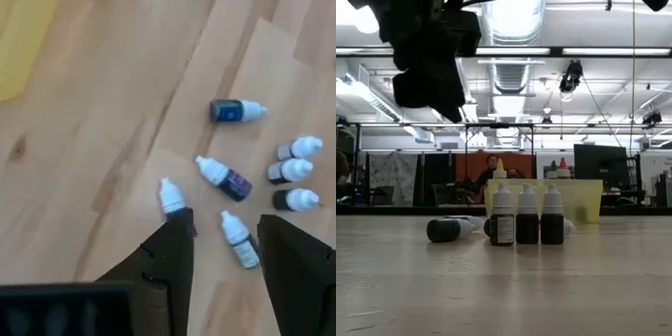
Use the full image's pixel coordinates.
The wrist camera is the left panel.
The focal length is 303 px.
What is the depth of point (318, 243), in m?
0.08
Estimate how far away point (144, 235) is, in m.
0.23
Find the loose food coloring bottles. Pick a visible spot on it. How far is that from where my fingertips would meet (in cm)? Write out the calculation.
Where the fingertips would meet: at (230, 223), depth ≈ 11.0 cm
Loose food coloring bottles: at (226, 177), depth ≈ 23.4 cm
Ahead = object depth − fingertip depth = 23.4 − 11.0 = 12.4 cm
Right of the fingertips ≈ 0.8 cm
Down from the fingertips ≈ -1.4 cm
Total distance = √(ahead² + right² + down²) = √(12.4² + 0.8² + (-1.4)²) = 12.5 cm
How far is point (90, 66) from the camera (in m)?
0.23
